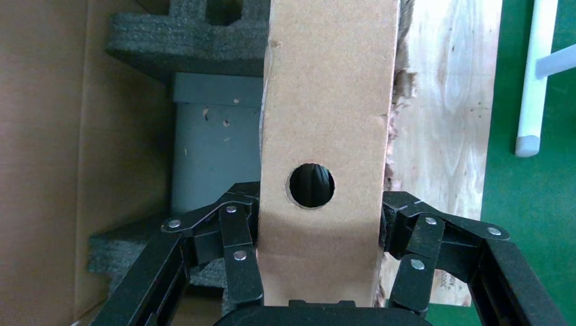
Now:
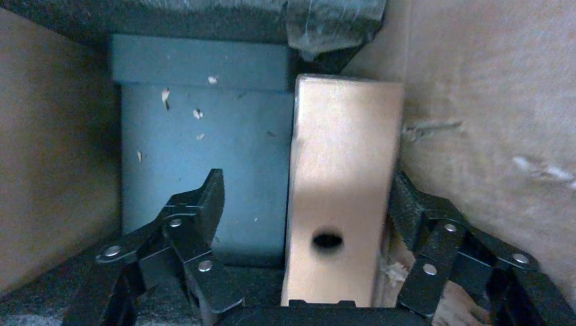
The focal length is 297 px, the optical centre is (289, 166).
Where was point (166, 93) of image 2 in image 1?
[206, 109]
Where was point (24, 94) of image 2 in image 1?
[122, 108]
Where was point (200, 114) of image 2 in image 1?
[227, 124]
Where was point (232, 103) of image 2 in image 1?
[249, 117]
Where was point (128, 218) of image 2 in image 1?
[174, 194]
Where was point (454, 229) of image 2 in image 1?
on the gripper
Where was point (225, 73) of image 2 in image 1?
[244, 96]
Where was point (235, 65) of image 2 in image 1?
[251, 92]
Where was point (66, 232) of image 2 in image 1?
[134, 201]
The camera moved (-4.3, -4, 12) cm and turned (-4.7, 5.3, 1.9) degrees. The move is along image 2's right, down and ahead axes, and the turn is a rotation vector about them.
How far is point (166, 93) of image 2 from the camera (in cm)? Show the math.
Same point in image 1: (206, 109)
Lens distortion: small
Without the rotation = (206, 109) rotated by (4.7, -5.3, -1.9) degrees = (171, 84)
Parallax in y = 84 - 93 = -9 px, too small to triangulate
Depth ~ 28.3 cm
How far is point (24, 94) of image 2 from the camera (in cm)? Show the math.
Same point in image 1: (122, 108)
Lens distortion: small
Without the rotation = (122, 108) rotated by (4.7, -5.3, -1.9) degrees = (77, 84)
Parallax in x = 77 - 24 = 53 px
Pixels from centre = 77 - 289 = -212 px
Depth = (focal length * move right - pixels from centre * move ahead) / parallax = (297 * (-4.3) - (-212) * 12) / 53 = (-1277.1 - (-2544)) / 53 = 1266.9 / 53 = 23.9 cm
